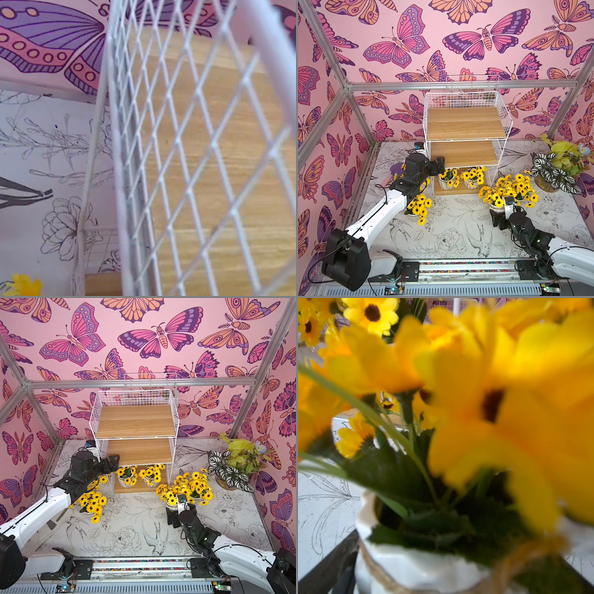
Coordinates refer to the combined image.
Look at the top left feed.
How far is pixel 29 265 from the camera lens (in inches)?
13.53

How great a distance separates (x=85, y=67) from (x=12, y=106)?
0.096 m

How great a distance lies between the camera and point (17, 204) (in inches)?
14.97

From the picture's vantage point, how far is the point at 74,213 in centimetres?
38.4

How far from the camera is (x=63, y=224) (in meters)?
0.374

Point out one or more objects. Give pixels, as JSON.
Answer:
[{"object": "wire side panel", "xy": [194, 207]}]

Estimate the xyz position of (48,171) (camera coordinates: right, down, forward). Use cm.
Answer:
(-9.8, 2.5, 40.9)

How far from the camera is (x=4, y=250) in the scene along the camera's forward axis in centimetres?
34.9

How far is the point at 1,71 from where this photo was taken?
49.5 centimetres

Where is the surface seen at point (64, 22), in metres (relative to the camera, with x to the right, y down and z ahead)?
(-0.087, -0.127, 0.451)

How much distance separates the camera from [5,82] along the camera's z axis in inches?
19.20

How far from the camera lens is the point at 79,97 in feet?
1.653
